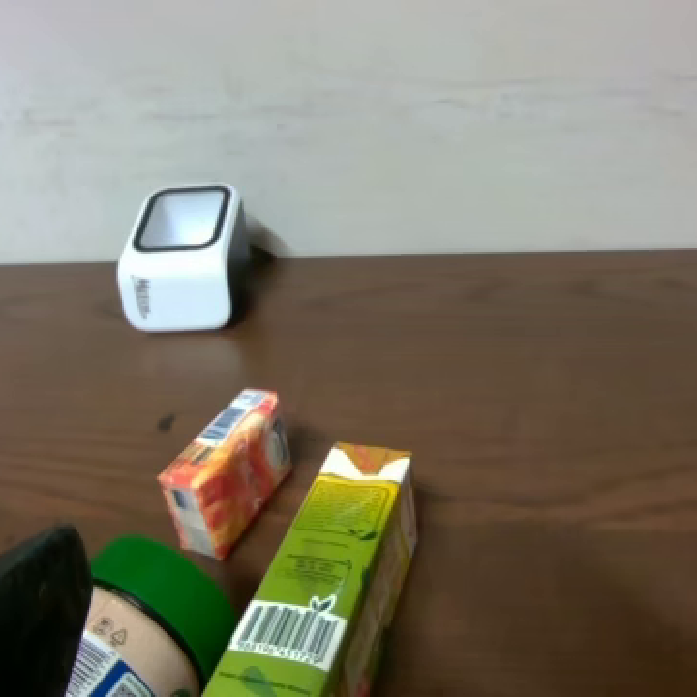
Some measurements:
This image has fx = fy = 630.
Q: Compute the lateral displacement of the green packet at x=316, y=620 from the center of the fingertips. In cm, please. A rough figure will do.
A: 3 centimeters left
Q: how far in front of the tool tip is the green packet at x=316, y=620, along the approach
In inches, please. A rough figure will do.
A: 3 inches
